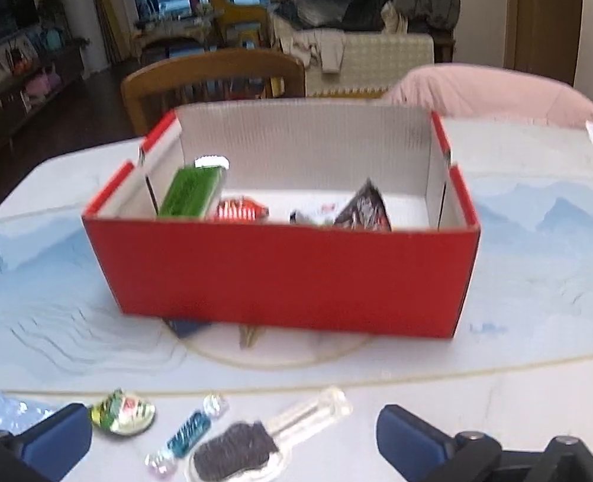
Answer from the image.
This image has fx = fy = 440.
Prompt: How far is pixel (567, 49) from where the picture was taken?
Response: Approx. 1983 mm.

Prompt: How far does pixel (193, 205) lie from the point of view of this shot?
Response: Approx. 354 mm.

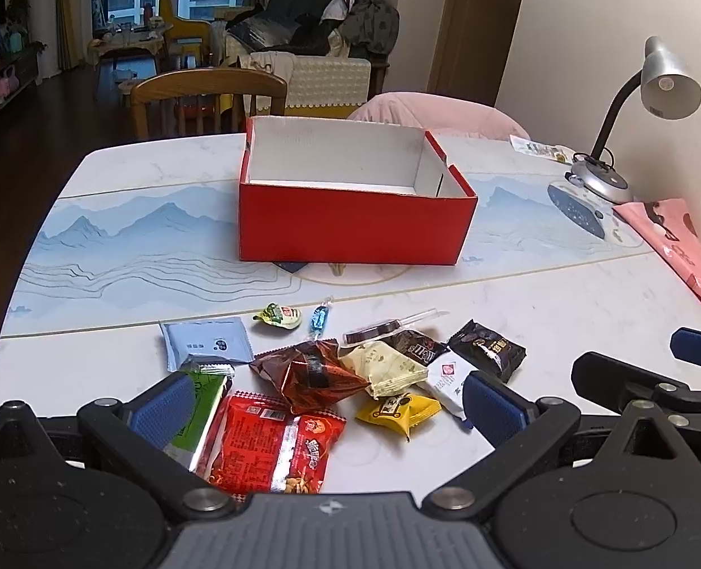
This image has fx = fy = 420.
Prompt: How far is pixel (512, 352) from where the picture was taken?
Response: Approx. 412 mm.

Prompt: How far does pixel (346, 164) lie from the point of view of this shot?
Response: Approx. 654 mm.

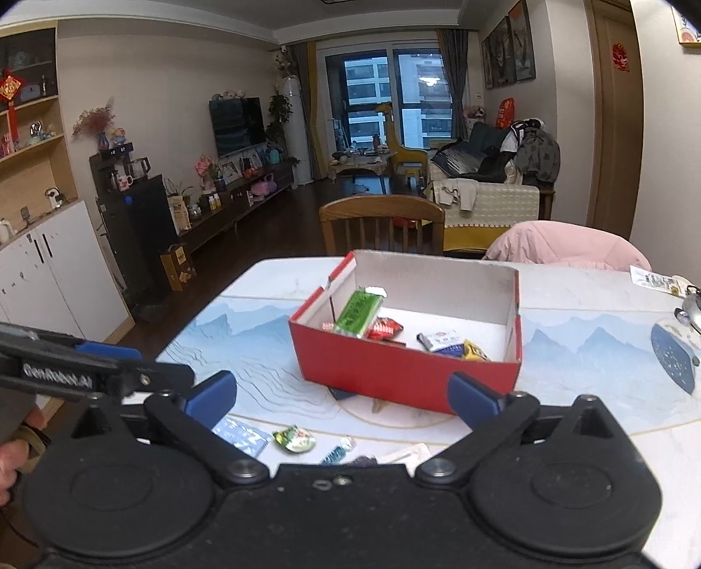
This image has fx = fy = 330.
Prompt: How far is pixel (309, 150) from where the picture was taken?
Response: Approx. 4676 mm.

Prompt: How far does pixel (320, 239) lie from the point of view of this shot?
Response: Approx. 2905 mm.

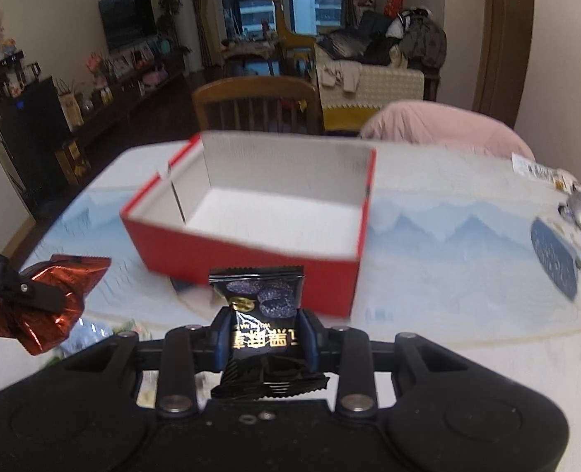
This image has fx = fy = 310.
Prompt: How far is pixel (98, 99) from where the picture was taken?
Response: Approx. 2448 mm.

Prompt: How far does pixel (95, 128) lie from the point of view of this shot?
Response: Approx. 2320 mm.

